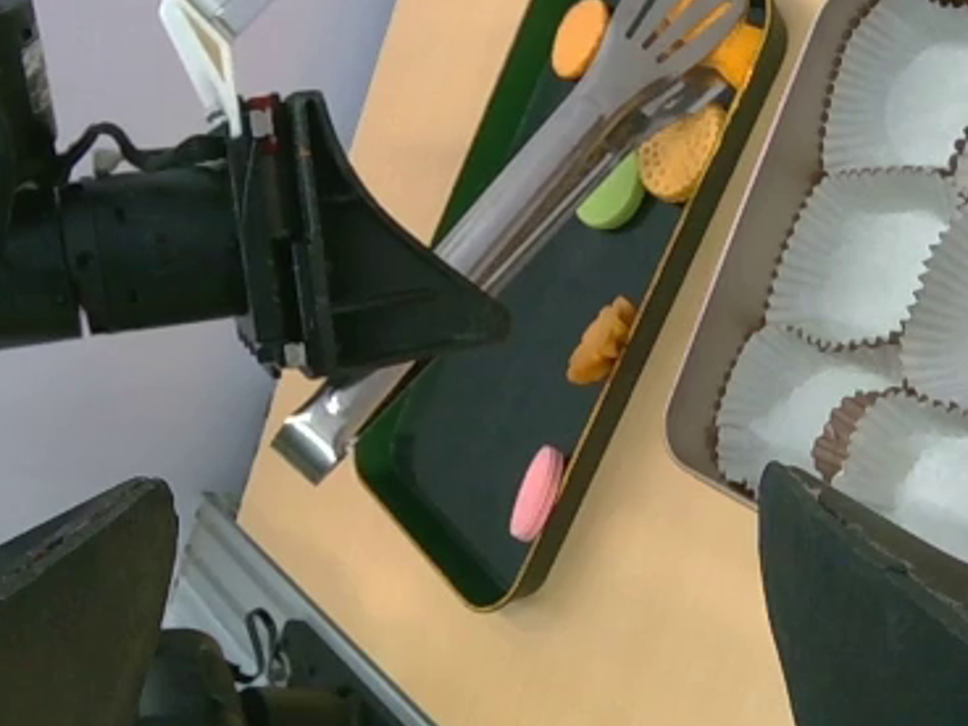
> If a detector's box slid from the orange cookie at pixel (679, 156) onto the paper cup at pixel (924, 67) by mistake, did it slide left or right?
Right.
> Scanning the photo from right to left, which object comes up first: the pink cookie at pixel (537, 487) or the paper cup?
The paper cup.
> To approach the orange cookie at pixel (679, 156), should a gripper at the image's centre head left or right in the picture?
Right.
